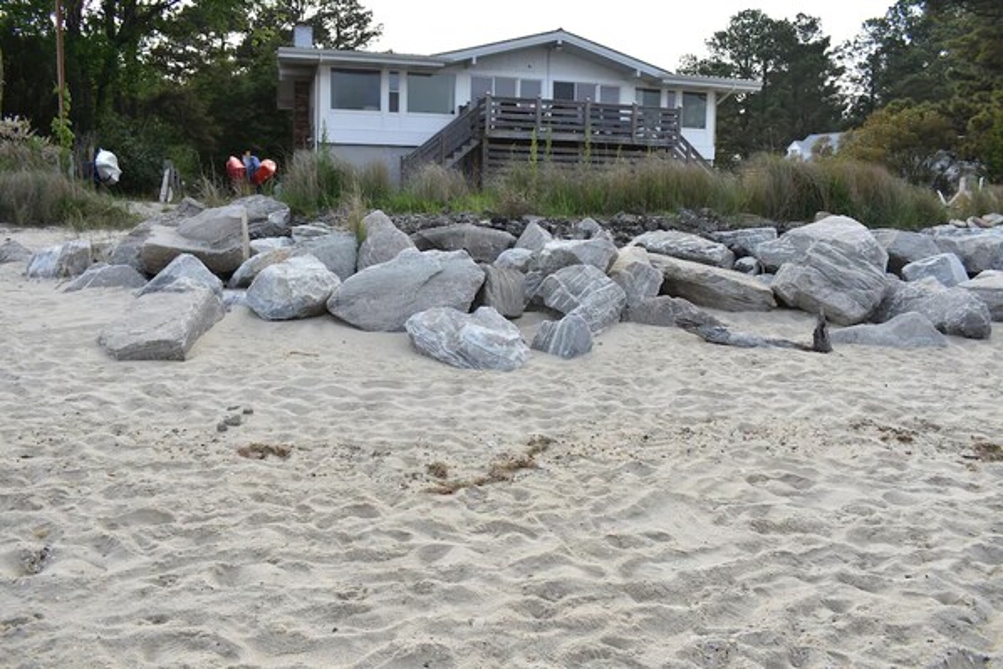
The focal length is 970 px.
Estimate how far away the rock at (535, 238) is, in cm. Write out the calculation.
Endpoints: (536, 221), (518, 248)
True size ≈ 30.1 cm
Size in the image = √((536 − 518)² + (248 − 221)²) = 32 px
Distance from the camera = focal length × true size / size in the image = 970 × 30.1 / 32 = 912.4 cm
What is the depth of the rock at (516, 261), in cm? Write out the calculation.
Endpoints: (499, 255), (531, 262)
True size ≈ 29.0 cm
Size in the image = √((531 − 499)² + (262 − 255)²) = 33 px
Distance from the camera = focal length × true size / size in the image = 970 × 29.0 / 33 = 852.4 cm
